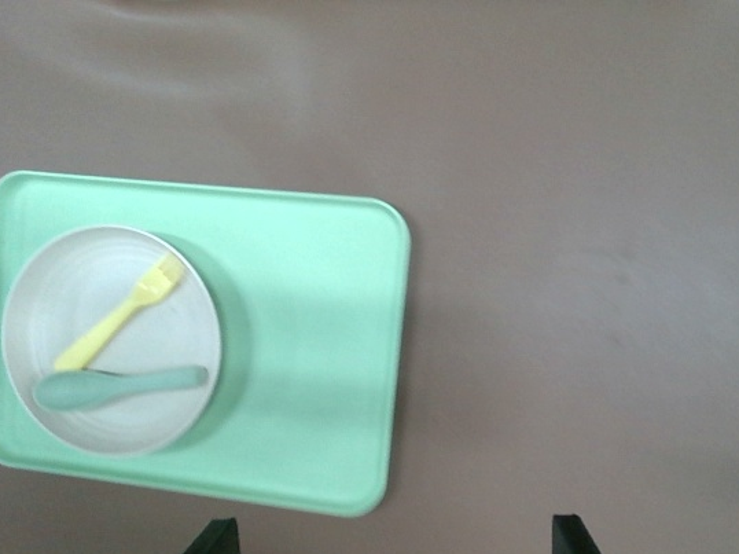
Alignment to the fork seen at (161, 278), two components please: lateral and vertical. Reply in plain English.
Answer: The move is 21.8cm left and 7.2cm up.
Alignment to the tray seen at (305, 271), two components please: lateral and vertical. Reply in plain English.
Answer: The move is 9.3cm left and 7.7cm up.
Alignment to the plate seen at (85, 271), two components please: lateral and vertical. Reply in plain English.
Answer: The move is 29.1cm left and 7.8cm up.
